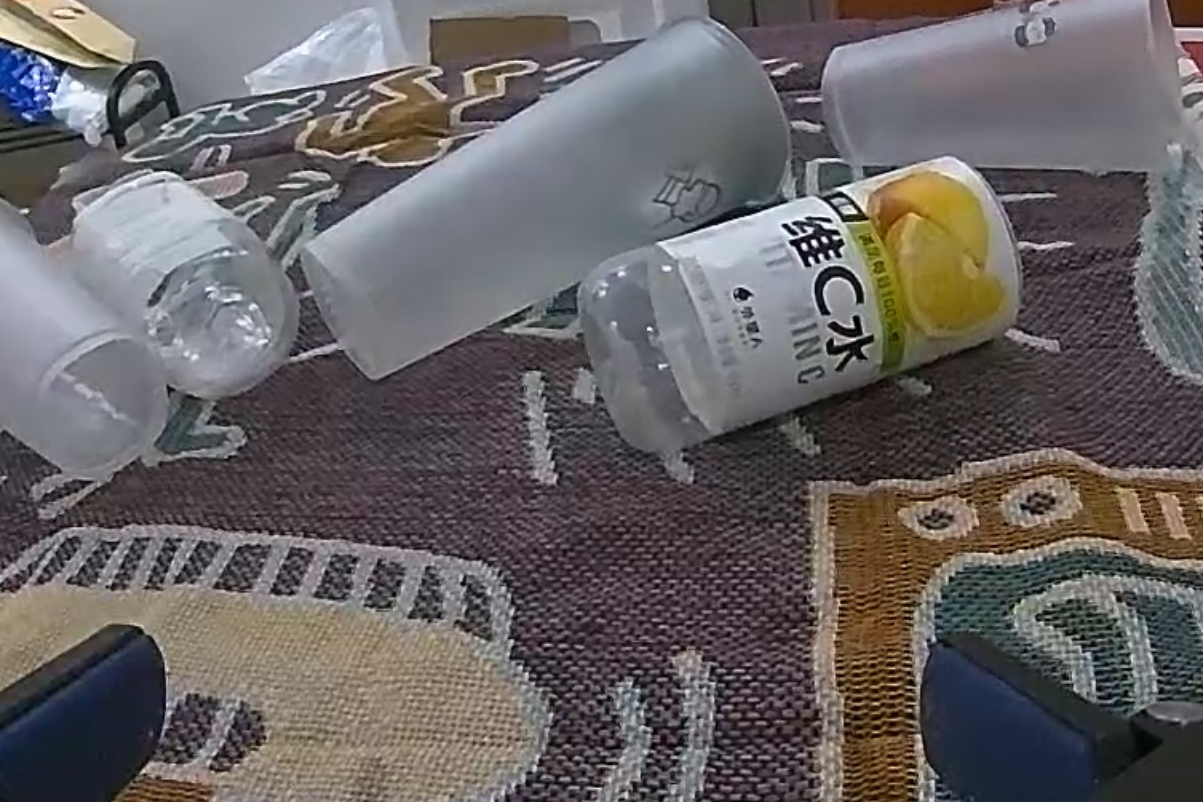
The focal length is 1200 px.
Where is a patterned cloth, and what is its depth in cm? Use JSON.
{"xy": [512, 692], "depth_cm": 28.3}
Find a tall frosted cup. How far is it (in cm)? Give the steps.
Location: (671, 136)
Endpoints: (330, 327), (772, 83)
Apparent size = √((772 − 330)² + (327 − 83)²) = 505 px
True size ≈ 18.8 cm
Depth = focal length × true size ÷ apparent size = 1200 × 18.8 ÷ 505 = 44.7 cm
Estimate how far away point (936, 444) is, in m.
0.329
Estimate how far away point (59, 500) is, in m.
0.395
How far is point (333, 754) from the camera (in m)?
0.276
